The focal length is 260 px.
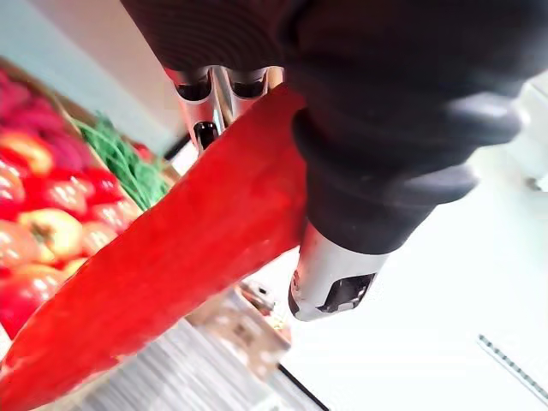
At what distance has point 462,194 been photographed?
0.063 meters

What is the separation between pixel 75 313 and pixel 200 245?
0.070 meters

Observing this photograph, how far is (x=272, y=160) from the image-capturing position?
86 millimetres

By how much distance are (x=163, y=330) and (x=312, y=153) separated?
4.29 inches

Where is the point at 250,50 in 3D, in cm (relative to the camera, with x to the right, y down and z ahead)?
(-0.9, -4.6, 7.3)

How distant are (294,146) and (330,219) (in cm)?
2.7

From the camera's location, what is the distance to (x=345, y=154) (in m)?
0.061

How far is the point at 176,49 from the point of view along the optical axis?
3.25 inches

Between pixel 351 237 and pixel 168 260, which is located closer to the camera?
pixel 351 237

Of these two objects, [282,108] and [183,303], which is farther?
[183,303]

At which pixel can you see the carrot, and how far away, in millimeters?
[172, 282], 106 millimeters

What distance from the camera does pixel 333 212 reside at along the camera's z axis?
73 mm

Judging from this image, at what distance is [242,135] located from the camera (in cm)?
8.9

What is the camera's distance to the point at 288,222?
91 millimetres

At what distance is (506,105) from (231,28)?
2.55 inches

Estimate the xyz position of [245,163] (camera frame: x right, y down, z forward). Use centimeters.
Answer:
(-1.2, -1.7, 8.8)

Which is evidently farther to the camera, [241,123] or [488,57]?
[241,123]

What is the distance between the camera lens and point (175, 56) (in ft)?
0.286
